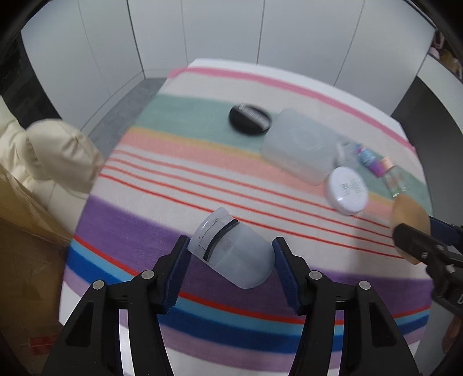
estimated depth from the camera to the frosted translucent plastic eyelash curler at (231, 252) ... 4.3 in
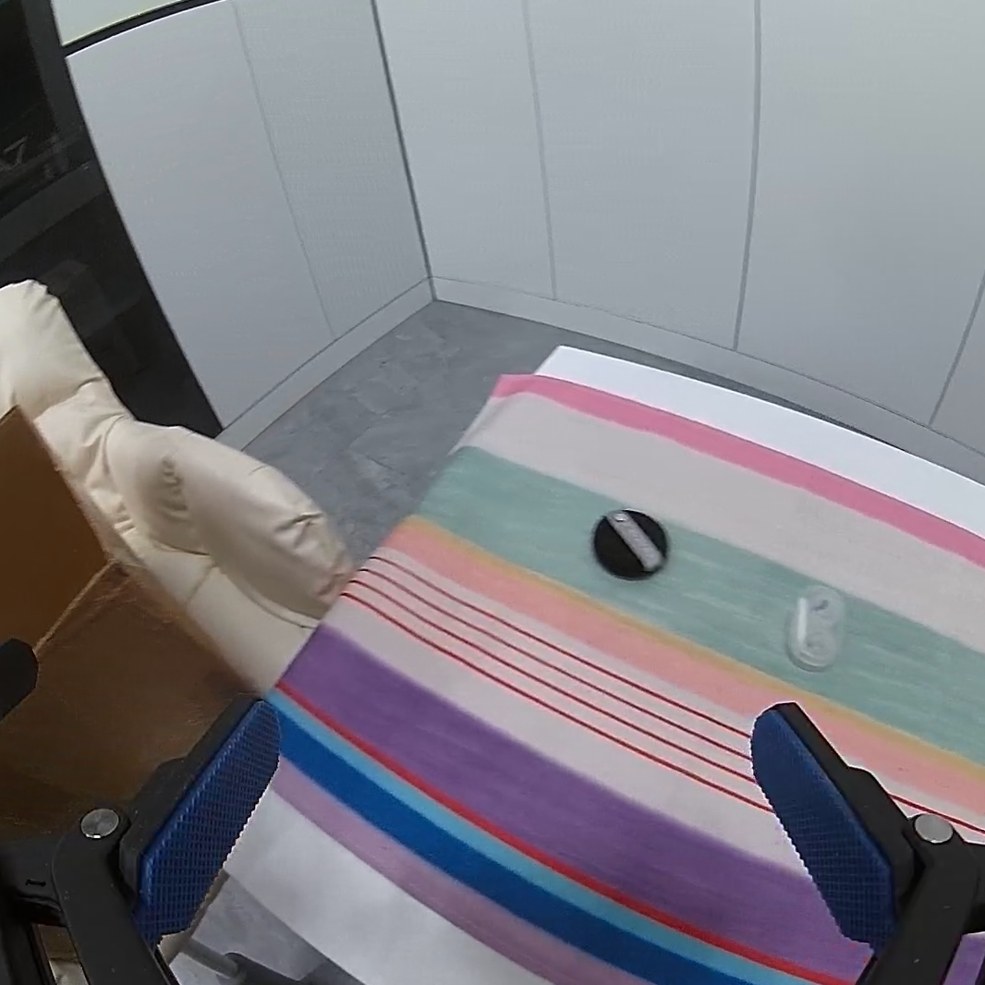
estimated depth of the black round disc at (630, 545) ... 15.0 in
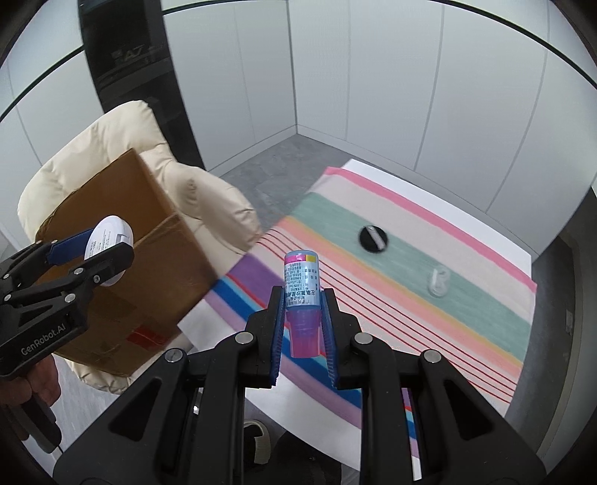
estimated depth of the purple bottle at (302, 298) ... 4.4 in
